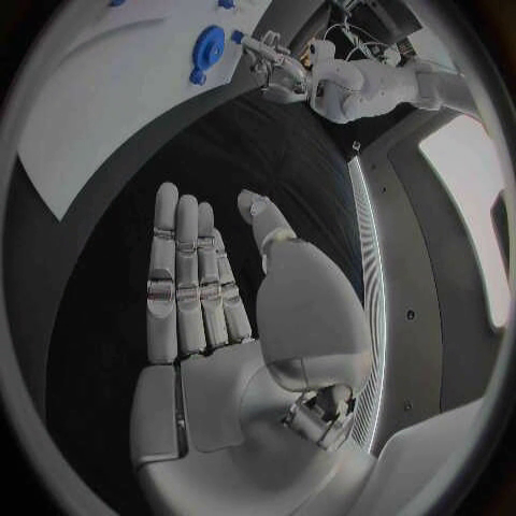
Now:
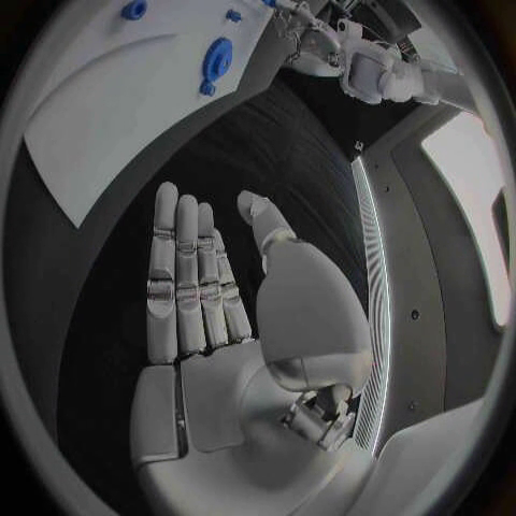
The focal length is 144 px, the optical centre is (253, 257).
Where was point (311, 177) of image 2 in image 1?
[307, 176]
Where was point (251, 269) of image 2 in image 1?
[245, 267]
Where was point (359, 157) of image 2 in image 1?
[356, 157]
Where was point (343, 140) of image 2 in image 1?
[340, 139]
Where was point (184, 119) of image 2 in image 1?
[174, 109]
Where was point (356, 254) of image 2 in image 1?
[353, 254]
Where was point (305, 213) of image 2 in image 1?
[301, 211]
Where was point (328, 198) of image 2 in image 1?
[324, 197]
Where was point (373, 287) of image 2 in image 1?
[369, 286]
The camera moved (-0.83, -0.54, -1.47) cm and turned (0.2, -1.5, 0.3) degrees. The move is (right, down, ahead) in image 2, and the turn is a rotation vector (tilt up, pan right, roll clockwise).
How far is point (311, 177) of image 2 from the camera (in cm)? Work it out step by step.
Same point in image 1: (307, 176)
Lens distortion: too large to triangulate
Estimated depth ≈ 115.4 cm
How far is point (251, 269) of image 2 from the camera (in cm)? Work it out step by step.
Same point in image 1: (245, 267)
Lens distortion: small
Corrected for the turn = (245, 267) rotated by (-0.2, 1.5, -0.3) degrees = (249, 268)
Disparity in x = 249 - 251 = -2 px, too small to triangulate
Estimated depth ≈ 63.3 cm
